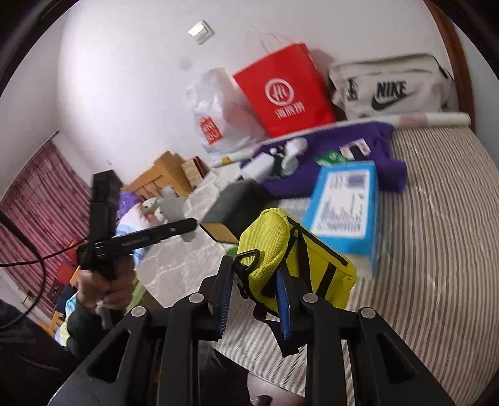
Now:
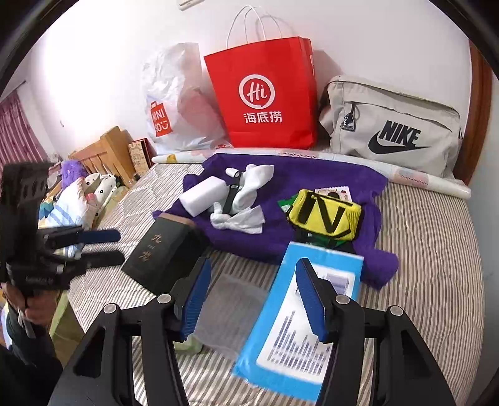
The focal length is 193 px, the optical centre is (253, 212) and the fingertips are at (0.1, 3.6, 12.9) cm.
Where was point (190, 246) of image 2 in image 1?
[254, 198]
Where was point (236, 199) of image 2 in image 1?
[283, 164]
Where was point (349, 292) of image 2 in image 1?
[367, 179]
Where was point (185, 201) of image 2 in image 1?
[246, 173]
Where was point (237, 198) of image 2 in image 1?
[284, 163]
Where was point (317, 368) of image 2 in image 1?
[356, 226]
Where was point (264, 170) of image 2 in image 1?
[299, 141]
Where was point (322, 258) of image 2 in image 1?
[344, 167]
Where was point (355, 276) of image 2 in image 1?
[369, 172]
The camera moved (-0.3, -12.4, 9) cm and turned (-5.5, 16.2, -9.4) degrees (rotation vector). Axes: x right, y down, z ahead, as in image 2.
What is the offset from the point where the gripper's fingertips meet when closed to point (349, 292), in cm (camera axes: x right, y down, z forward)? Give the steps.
Same point in image 1: (367, 179)
Lens distortion: too large to triangulate
Depth ≈ 15.9 cm
Right of the camera ≈ 9.3 cm
Down from the camera ≈ 7.7 cm
From the fingertips = (right, down, depth) − fingertips = (9.3, 7.7, 15.9) − (0.1, 3.6, 12.9) = (9.2, 4.1, 3.0) cm
Between the fingers? no
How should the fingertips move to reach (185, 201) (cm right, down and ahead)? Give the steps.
Same point in image 1: (246, 173)
Lens distortion: small
Corrected for the turn = (246, 173) rotated by (5.5, -16.2, 9.4) degrees = (197, 145)
Shift in y = 145 − 201 = -56 px
Pixels from centre = 145 − 212 = -67 px
Depth = (focal length × move down − pixels from centre × move ahead) / shift = (193 × (-12.4) − (-67) × 9) / (-56) = (-2393.2 − (-603)) / (-56) = -1790.2 / (-56) = 32.0 cm
Right of the camera ≈ -11.8 cm
Down from the camera ≈ -1.9 cm
From the fingertips = (right, down, depth) − fingertips = (-11.8, -1.9, 32.0) − (0.1, 3.6, 12.9) = (-11.9, -5.5, 19.1) cm
Between the fingers? no
